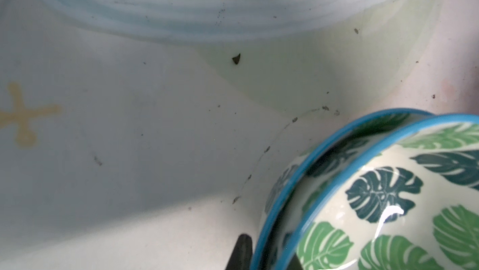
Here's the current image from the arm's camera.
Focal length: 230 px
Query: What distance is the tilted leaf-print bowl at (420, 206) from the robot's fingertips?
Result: 0.085 m.
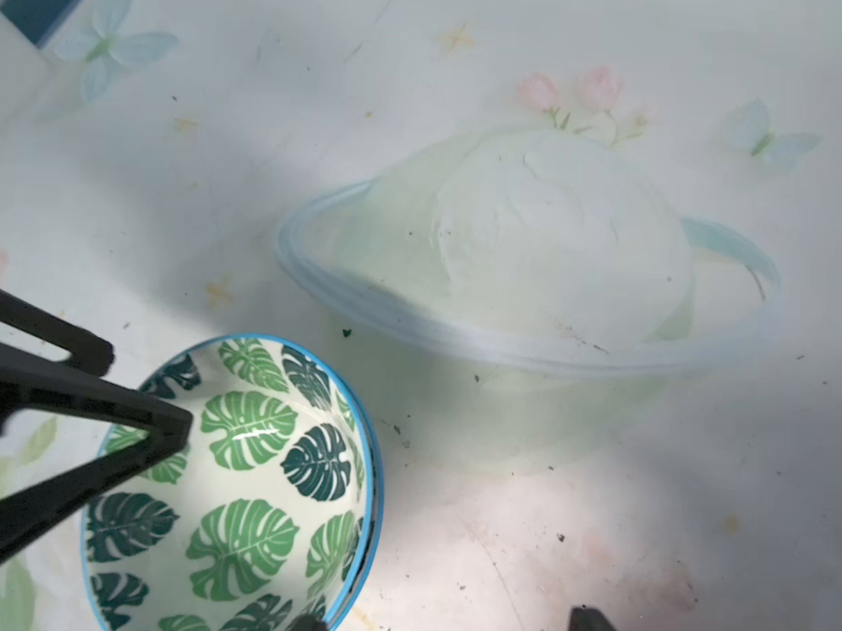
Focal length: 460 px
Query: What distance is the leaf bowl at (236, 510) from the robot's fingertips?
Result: 0.156 m.
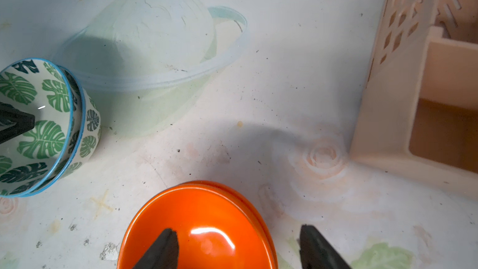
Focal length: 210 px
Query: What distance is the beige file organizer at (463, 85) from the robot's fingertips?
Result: 0.178 m.
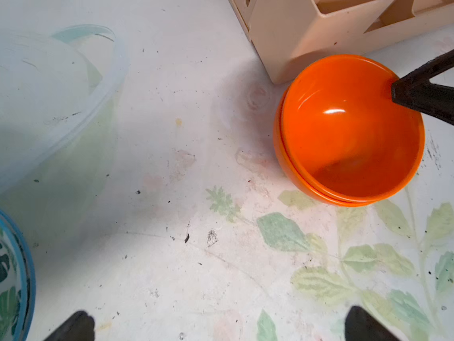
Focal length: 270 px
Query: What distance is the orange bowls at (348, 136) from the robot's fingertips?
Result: 0.207 m.
